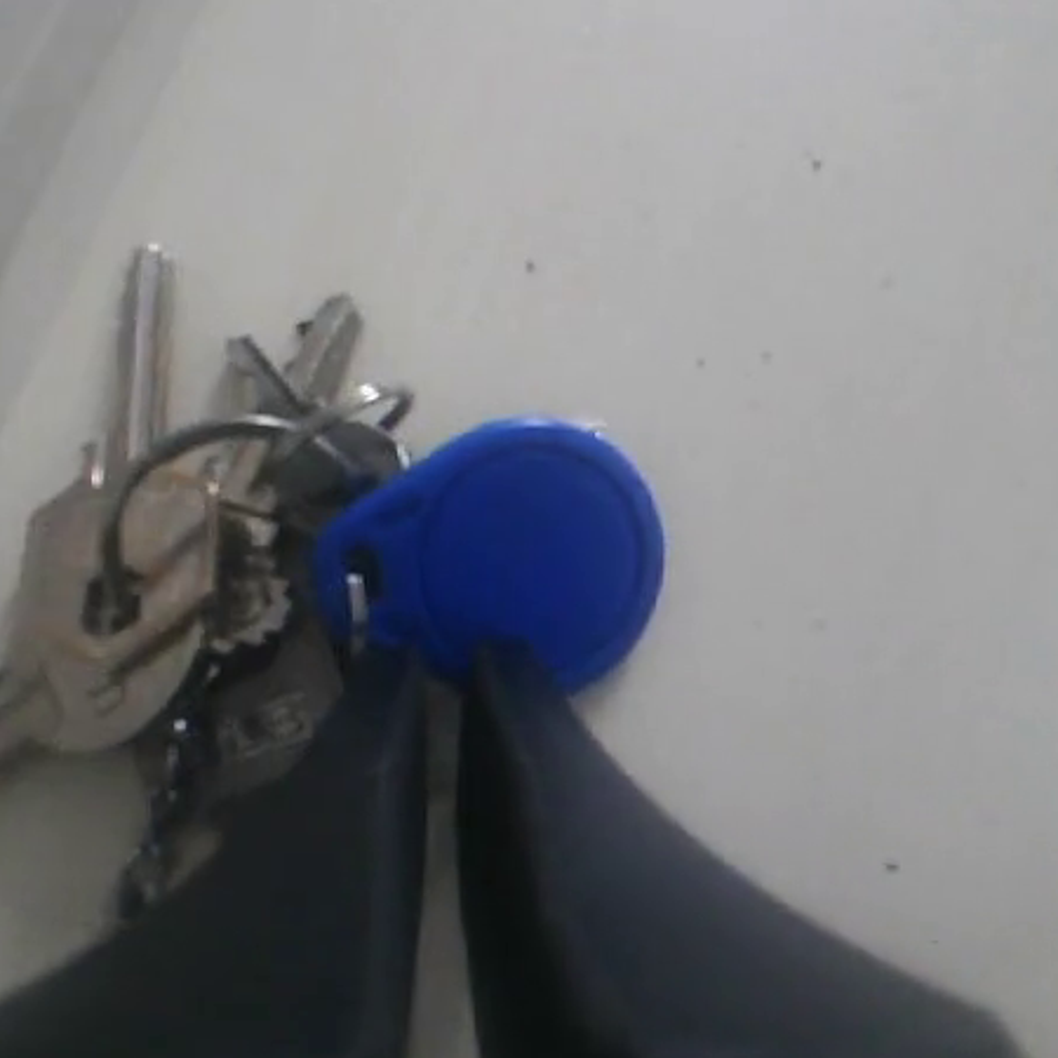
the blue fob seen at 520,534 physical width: 2.4 cm
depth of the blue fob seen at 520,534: 12.4 cm
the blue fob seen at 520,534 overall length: 3.7 cm
